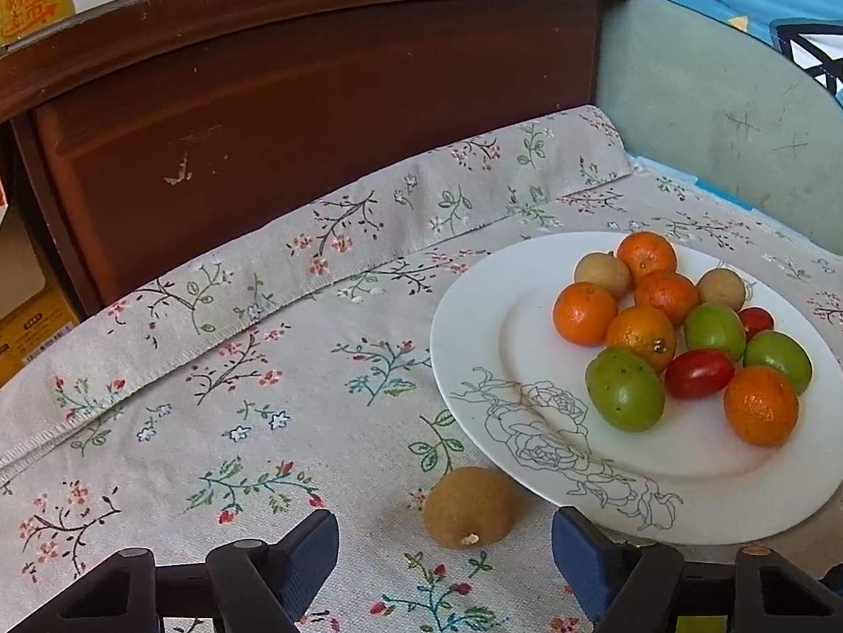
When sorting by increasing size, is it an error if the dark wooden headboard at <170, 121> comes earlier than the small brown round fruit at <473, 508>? Yes
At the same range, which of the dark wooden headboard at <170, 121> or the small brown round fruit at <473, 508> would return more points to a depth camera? The dark wooden headboard
